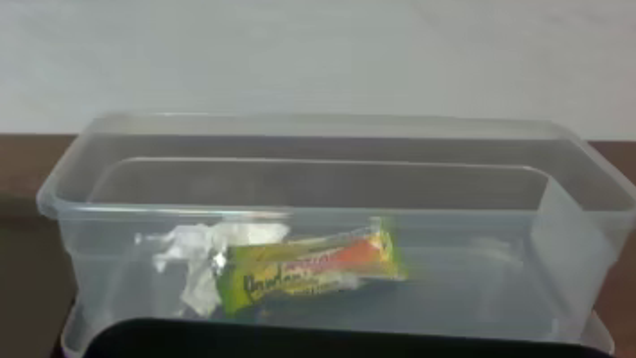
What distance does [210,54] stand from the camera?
0.57m

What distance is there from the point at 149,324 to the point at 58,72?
1.239 feet

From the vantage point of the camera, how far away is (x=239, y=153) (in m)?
0.40

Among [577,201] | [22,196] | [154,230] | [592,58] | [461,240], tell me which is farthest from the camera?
[592,58]

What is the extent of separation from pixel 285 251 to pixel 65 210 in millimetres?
112

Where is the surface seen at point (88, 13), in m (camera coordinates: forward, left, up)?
(0.548, 0.218, 0.157)

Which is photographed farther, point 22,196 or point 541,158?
point 22,196

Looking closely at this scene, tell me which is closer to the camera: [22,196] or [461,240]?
[461,240]

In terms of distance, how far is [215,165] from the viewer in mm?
399

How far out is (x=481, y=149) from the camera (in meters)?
0.41

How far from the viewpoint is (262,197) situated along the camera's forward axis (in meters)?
0.41

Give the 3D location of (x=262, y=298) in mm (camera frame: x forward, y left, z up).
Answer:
(324, 32, -67)

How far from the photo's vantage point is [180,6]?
0.55m

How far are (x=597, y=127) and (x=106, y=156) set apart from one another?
517 mm

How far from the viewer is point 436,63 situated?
59.5 centimetres

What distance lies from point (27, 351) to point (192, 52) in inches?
13.36

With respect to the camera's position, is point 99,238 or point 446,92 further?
point 446,92

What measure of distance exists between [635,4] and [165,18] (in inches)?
17.69

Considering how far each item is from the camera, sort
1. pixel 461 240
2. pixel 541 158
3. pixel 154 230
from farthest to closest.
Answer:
pixel 541 158 → pixel 461 240 → pixel 154 230

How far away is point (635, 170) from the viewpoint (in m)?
0.59

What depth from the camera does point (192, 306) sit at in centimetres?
32.3

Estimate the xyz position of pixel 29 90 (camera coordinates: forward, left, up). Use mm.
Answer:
(581, 294, 90)

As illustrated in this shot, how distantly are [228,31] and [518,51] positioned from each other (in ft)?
0.94
